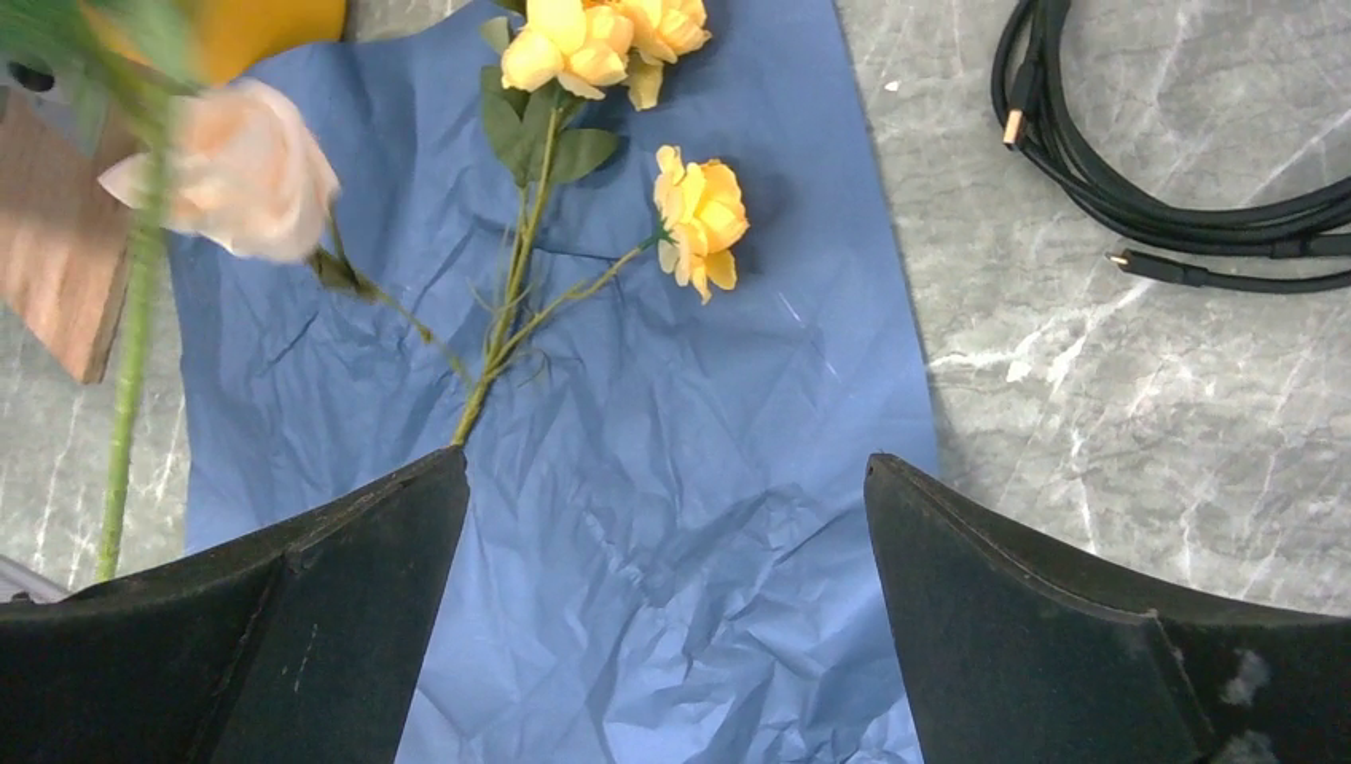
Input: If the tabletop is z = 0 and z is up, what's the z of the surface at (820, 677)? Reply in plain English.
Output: Measured up from the tabletop, the surface at (820, 677) is at 20 mm.
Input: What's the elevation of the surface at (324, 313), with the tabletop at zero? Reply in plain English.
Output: Relative to the tabletop, the height of the surface at (324, 313) is 24 mm.
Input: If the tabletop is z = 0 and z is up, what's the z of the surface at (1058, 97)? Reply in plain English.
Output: Relative to the tabletop, the height of the surface at (1058, 97) is 17 mm.
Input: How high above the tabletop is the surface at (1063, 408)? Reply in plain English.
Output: The surface at (1063, 408) is 0 mm above the tabletop.
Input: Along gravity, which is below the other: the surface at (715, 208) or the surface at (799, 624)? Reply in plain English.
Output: The one that's lower is the surface at (799, 624).
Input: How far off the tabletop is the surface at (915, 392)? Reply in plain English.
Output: The surface at (915, 392) is 0 mm above the tabletop.
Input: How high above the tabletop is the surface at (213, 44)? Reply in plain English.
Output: Measured up from the tabletop, the surface at (213, 44) is at 68 mm.
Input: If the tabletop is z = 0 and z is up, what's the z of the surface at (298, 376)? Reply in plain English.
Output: Measured up from the tabletop, the surface at (298, 376) is at 21 mm.
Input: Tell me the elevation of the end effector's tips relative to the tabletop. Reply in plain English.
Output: The fingertips are 187 mm off the tabletop.
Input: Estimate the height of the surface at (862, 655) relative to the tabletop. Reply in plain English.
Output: The surface at (862, 655) is 17 mm above the tabletop.
